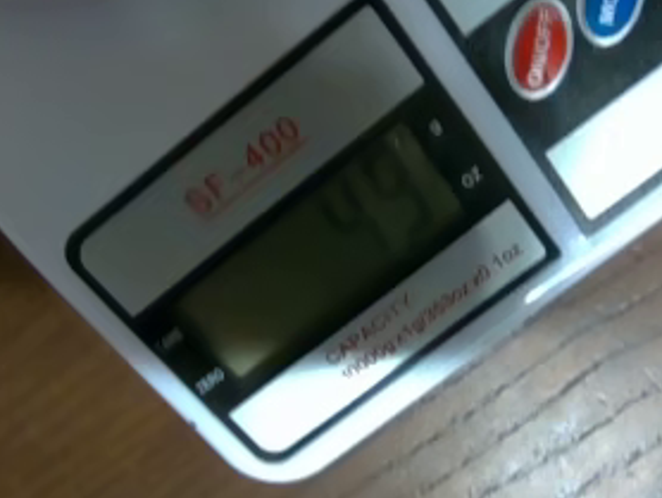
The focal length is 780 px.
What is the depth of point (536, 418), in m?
0.165
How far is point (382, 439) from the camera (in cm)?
16.5
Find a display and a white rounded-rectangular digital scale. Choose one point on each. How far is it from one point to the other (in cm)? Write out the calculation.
Display: pixel (356, 232), depth ≈ 13.6 cm
White rounded-rectangular digital scale: pixel (313, 148), depth ≈ 13.0 cm
Gap in the image plane ≈ 1.5 cm
Depth gap = 13.6 - 13.0 = 0.6 cm
Straight-line distance = √(gap in the image plane² + depth gap²) = √(1.5² + 0.6²) = 1.6 cm
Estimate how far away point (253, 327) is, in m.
0.140
